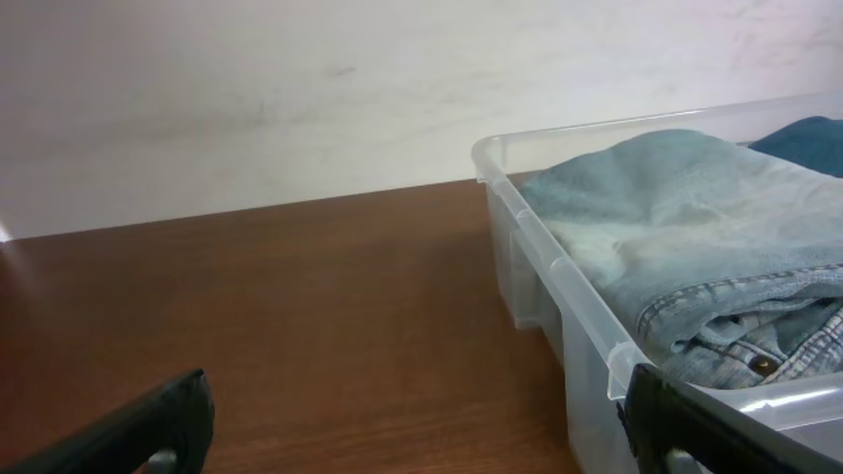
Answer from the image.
My fingers need to get to the container at (780, 408). Left or right, up or down, forward or back, by how much each in cm?
Right: 10.4cm; down: 2.6cm; forward: 1.8cm.
Tell the distance of the fingers tips to the dark blue cloth at (806, 144). Give it in cm.
Around 41.1cm.
